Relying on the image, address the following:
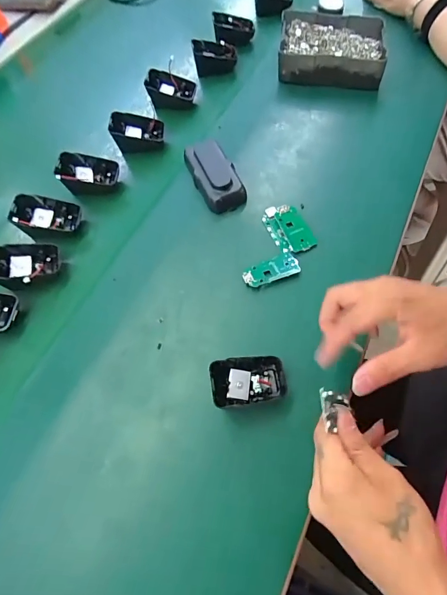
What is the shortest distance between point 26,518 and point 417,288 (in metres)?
0.387

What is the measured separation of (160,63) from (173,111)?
40.9 centimetres

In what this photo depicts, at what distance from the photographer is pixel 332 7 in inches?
23.53

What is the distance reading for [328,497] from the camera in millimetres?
239

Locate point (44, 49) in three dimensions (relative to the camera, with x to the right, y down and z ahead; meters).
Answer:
(-0.327, -0.475, 0.777)

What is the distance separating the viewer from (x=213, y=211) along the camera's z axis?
466 millimetres

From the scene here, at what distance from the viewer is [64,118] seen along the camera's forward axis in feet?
2.784

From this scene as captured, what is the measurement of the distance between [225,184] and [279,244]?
0.099 metres

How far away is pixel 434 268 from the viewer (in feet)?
3.026

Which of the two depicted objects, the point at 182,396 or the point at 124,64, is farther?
the point at 124,64

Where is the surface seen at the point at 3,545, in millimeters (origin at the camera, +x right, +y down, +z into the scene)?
(-179, 210, 350)

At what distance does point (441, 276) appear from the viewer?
0.962m

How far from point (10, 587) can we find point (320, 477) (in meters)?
0.272

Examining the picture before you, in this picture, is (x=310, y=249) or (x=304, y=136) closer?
(x=310, y=249)

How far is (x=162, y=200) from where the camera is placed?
1.641ft

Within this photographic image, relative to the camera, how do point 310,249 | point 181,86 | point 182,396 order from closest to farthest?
point 182,396 < point 310,249 < point 181,86

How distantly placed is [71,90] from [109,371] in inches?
27.83

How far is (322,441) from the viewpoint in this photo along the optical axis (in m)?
0.262

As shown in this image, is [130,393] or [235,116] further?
[235,116]

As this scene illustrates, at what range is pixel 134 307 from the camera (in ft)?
1.382

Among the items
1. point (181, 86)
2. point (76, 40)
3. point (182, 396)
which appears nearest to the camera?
point (182, 396)

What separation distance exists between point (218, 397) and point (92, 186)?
33.4 cm

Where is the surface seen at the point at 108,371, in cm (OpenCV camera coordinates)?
(-10.7, 7.4, 39.4)
